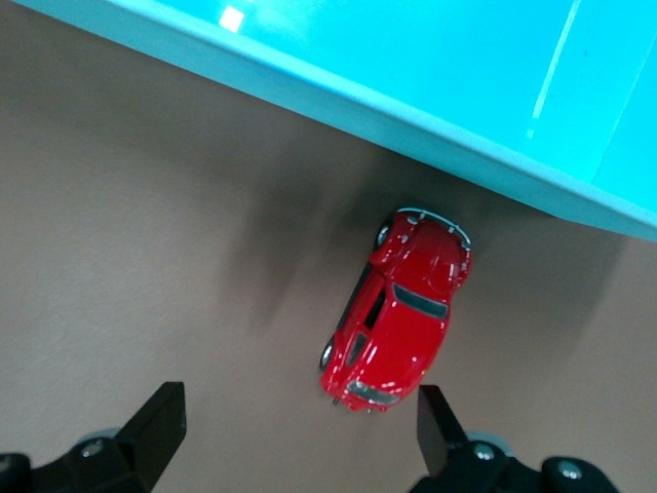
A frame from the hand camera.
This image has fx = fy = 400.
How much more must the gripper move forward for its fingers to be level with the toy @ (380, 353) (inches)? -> Something like 0.8 in.
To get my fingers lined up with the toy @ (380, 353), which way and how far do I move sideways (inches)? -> Around 1.3 in to the right.
